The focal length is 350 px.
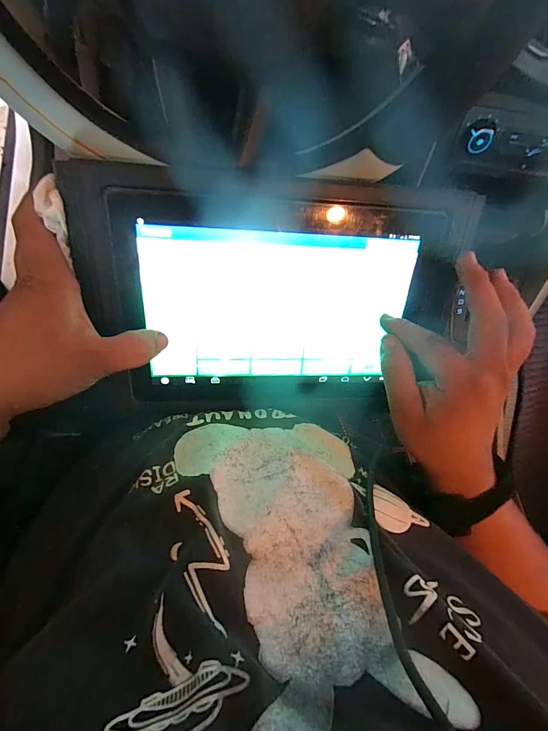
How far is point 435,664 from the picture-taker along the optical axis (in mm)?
170

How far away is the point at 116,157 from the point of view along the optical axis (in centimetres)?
25.8

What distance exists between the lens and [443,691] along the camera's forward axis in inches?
6.31

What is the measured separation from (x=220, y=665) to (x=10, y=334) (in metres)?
0.21

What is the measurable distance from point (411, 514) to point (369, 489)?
0.04 meters

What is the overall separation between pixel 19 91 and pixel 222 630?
0.33m

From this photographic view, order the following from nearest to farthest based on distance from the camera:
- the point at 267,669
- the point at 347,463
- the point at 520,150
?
the point at 267,669 → the point at 347,463 → the point at 520,150

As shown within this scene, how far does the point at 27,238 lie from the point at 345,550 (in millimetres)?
286

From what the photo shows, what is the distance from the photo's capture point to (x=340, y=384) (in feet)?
1.09

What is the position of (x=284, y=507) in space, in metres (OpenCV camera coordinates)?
(0.007, 0.090, 0.220)

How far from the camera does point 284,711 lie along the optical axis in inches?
5.62

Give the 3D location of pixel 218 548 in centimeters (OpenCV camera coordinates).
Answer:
(-3.0, 10.0, 19.0)

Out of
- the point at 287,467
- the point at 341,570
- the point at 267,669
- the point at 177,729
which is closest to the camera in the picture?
the point at 177,729

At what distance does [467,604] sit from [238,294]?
0.26 m

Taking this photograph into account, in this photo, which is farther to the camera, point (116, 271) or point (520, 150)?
point (520, 150)

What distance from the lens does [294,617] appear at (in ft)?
0.60

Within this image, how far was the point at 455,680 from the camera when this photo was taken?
0.540 feet

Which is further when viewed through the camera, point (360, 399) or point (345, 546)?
point (360, 399)

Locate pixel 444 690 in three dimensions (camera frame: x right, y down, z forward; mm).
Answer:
(78, 150, 160)

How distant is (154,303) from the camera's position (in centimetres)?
27.4

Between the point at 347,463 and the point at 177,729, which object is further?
the point at 347,463

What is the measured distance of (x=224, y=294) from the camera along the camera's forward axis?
0.28m

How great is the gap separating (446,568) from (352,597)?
79mm
